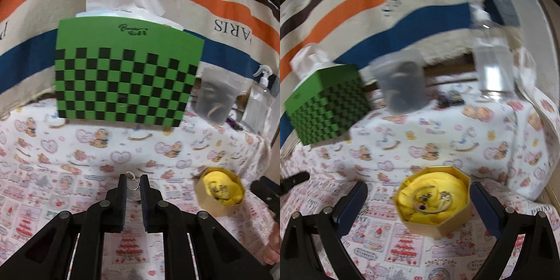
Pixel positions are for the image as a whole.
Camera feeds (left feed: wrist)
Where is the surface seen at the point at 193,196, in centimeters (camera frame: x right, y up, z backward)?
(11.8, -12.2, -25.4)

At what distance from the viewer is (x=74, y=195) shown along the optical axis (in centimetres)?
20.0

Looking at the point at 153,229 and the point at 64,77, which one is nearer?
the point at 153,229

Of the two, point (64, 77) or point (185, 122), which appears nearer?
point (64, 77)

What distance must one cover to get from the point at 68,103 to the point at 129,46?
0.327 ft

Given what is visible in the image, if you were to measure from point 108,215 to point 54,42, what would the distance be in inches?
9.25

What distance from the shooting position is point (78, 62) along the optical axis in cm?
11.6

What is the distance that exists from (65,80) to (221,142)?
0.29 meters

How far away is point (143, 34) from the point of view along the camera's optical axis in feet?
0.36

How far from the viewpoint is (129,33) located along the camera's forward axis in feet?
0.35

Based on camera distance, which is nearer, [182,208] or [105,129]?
[105,129]

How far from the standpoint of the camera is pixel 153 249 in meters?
0.15

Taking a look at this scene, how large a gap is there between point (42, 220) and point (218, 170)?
388 mm

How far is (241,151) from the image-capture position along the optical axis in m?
0.26

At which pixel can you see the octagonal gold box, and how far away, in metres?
(220, 194), 0.243 metres

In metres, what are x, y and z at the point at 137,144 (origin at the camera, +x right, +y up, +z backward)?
(-0.005, -0.008, -0.218)

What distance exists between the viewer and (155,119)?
17.6 cm

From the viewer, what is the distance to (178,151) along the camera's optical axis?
240 mm
